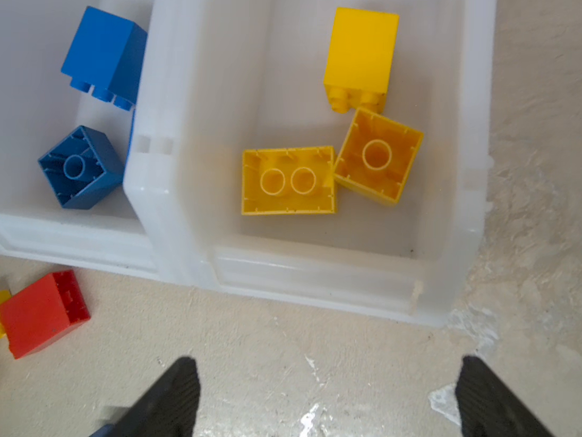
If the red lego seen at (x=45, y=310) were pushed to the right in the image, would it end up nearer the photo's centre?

yes

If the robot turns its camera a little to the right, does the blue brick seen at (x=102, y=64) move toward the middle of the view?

no

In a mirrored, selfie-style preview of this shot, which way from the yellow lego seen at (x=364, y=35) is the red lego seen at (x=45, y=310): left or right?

right

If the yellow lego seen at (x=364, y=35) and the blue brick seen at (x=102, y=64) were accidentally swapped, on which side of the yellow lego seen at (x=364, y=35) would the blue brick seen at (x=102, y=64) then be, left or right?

right

